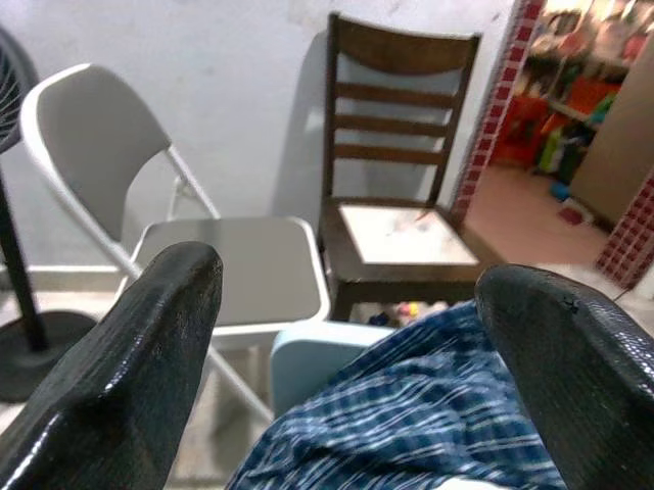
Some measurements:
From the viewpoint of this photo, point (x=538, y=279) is 3.3 in away.
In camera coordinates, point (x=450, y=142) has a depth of 45.5 in.
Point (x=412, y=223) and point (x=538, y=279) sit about 39.8 in from each other.
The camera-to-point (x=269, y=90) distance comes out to 42.8 in.
